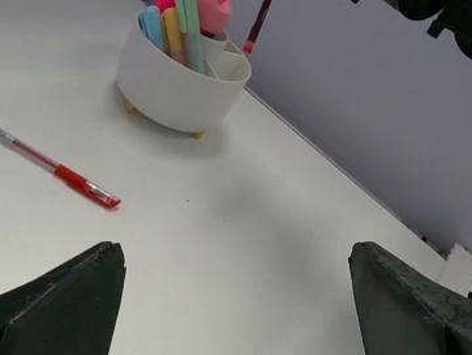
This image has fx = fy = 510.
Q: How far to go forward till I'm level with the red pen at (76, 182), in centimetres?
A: 22.5
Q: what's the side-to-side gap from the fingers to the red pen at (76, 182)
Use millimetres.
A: left by 159
